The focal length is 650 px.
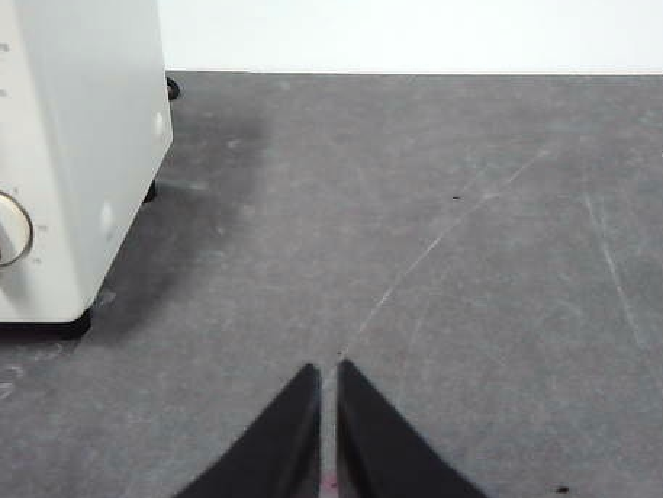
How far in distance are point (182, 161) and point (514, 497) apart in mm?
358

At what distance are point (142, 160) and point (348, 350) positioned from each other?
0.170 metres

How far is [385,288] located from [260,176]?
0.544 ft

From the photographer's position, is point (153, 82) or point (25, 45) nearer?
point (25, 45)

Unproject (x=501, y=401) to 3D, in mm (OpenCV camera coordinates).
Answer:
(78, 70, 304)

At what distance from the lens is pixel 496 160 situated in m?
0.529

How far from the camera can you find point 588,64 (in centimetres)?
71.5

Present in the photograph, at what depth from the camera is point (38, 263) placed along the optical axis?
284 mm

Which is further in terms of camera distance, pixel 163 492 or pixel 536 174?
pixel 536 174

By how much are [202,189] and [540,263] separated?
23.9 cm

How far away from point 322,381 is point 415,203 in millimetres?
191

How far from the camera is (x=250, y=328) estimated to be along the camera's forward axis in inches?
13.51

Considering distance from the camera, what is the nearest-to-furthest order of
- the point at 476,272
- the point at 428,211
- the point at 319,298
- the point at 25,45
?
1. the point at 25,45
2. the point at 319,298
3. the point at 476,272
4. the point at 428,211

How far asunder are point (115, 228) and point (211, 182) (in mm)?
155

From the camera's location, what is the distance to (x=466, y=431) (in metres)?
0.288

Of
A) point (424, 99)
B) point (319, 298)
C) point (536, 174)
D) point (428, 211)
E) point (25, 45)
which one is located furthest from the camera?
point (424, 99)

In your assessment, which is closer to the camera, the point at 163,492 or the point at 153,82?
the point at 163,492

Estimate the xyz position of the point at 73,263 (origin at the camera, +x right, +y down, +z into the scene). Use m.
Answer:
(-0.113, 0.006, 0.286)

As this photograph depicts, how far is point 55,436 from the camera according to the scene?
28.0 cm

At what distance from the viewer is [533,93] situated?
2.210ft

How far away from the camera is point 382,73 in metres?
0.720

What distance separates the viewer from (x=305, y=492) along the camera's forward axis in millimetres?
97

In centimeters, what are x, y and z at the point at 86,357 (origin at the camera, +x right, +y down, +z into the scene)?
(-12.0, 5.3, 32.1)
